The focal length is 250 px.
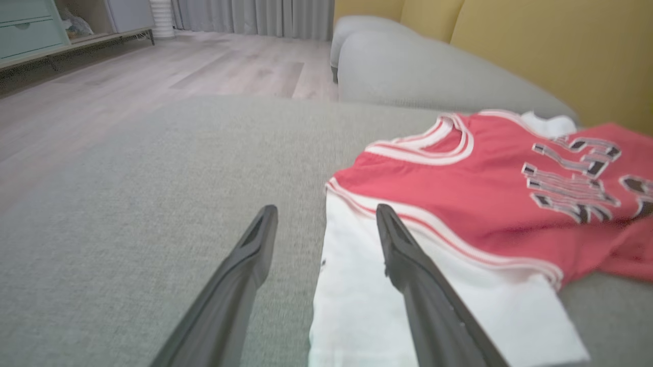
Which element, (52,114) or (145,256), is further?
(52,114)

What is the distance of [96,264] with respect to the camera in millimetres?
146

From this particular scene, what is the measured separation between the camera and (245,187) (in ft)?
0.660

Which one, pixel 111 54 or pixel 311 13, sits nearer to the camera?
pixel 111 54

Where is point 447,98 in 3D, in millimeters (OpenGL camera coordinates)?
(270, 214, -549)

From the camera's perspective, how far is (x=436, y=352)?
57mm

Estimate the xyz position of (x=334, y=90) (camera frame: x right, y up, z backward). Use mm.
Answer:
(56, 678, -1618)

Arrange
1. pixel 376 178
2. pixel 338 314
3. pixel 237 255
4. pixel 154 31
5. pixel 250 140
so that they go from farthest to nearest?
pixel 154 31, pixel 250 140, pixel 376 178, pixel 338 314, pixel 237 255

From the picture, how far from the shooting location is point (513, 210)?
16.6 cm

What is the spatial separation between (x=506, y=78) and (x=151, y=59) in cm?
241.3

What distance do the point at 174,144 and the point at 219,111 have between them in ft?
0.313

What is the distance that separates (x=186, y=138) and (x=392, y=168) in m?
0.215

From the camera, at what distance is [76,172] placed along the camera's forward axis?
0.221 m

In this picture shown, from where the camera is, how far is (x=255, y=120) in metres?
0.305

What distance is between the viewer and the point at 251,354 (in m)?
0.117

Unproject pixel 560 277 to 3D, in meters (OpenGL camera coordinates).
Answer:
(0.134, -0.048, -0.136)

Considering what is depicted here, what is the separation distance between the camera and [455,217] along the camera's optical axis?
0.164 meters

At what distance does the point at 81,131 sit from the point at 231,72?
41.61 inches

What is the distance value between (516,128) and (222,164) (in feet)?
1.113

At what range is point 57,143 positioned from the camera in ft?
3.016

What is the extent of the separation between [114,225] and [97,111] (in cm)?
143.8

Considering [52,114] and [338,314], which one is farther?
[52,114]

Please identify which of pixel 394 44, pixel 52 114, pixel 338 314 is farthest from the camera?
pixel 52 114
